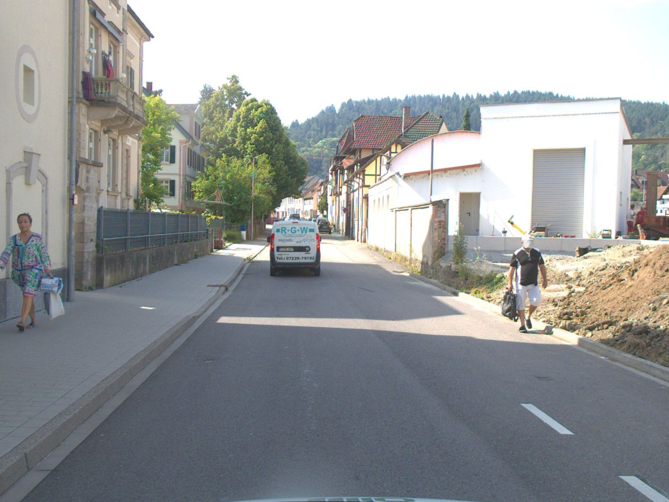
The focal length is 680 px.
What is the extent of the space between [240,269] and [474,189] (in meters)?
13.2

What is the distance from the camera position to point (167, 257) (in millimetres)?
23080

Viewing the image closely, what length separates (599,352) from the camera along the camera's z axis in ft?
33.4

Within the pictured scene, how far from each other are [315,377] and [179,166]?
202 ft

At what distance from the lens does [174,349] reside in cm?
963

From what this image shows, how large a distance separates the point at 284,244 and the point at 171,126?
128ft

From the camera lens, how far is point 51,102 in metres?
12.2

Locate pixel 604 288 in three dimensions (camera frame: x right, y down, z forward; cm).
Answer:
(565, 76, 1422)

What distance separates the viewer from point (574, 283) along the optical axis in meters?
17.6

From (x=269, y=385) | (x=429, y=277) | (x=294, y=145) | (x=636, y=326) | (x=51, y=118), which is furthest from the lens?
(x=294, y=145)

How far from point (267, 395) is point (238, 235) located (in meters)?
42.7

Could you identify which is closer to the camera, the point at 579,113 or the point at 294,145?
the point at 579,113

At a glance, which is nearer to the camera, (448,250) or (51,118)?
(51,118)

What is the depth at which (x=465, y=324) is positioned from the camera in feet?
41.5

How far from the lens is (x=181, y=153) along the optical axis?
66.4 meters

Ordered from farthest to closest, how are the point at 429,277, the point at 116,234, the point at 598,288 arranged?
1. the point at 429,277
2. the point at 116,234
3. the point at 598,288

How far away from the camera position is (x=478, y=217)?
34.0 m

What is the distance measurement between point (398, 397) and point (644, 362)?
163 inches

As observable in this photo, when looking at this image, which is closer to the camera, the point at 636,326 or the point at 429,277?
the point at 636,326

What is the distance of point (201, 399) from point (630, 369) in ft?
18.5

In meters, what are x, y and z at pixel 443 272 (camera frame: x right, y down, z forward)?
(3.51, 0.67, 21.70)

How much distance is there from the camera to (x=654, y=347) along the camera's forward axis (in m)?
9.79

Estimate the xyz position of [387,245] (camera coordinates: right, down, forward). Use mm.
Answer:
(2863, -283, 36638)
